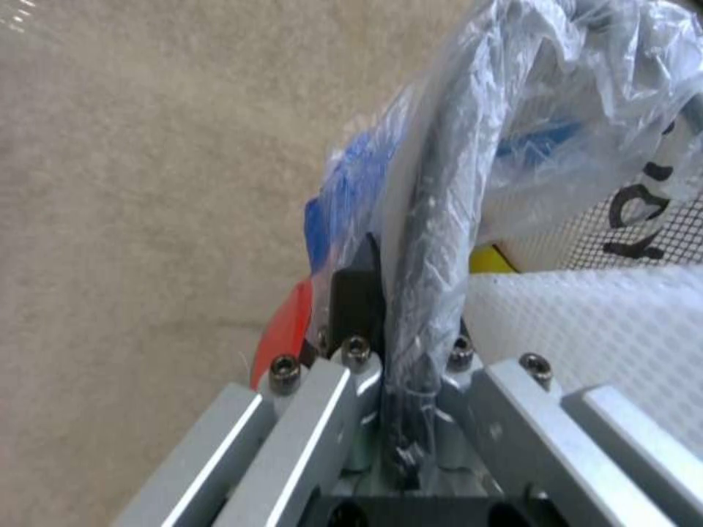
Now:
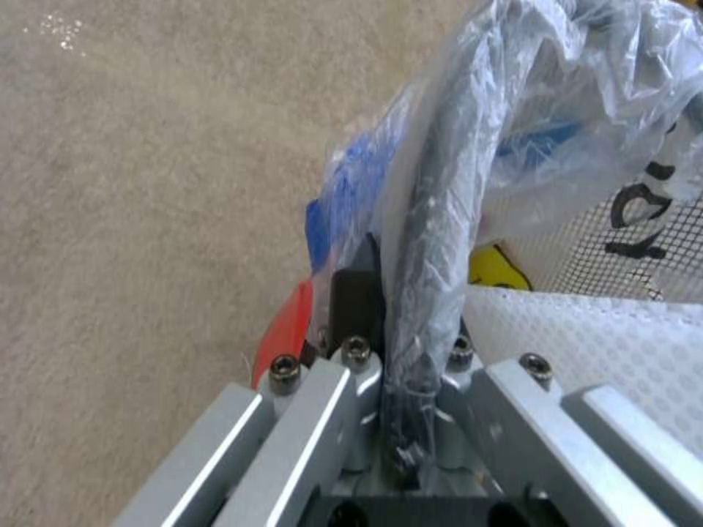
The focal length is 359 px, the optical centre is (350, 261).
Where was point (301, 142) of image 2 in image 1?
[260, 120]
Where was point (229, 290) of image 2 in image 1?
[186, 272]
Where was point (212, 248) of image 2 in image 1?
[168, 230]
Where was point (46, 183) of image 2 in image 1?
out of view
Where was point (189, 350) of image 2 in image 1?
[145, 332]
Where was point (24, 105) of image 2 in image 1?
out of view
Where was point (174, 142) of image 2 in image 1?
[125, 123]
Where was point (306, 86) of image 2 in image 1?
[265, 61]
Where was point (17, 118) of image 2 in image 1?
out of view
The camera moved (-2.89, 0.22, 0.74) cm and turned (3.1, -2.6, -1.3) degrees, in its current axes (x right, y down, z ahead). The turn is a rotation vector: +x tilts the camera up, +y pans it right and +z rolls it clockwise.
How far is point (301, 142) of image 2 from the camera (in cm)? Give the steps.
Same point in image 1: (260, 120)
Lens distortion: small, but non-square pixels can throw off triangulation
Depth by eye ≈ 46.2 cm
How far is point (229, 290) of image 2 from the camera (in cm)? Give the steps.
Same point in image 1: (186, 272)
Lens distortion: small
Corrected for the turn = (186, 272) rotated by (-3.1, 2.6, 1.3) degrees = (204, 288)
Parallax in x = 204 - 229 = -25 px
Pixels from centre = 204 - 350 = -146 px
Depth = (focal length · move right - pixels from centre · move ahead) / parallax = (359 · (-2.89) - (-146) · 0.74) / (-25) = (-1037.51 - (-108.04)) / (-25) = -929.47 / (-25) = 37.2 cm
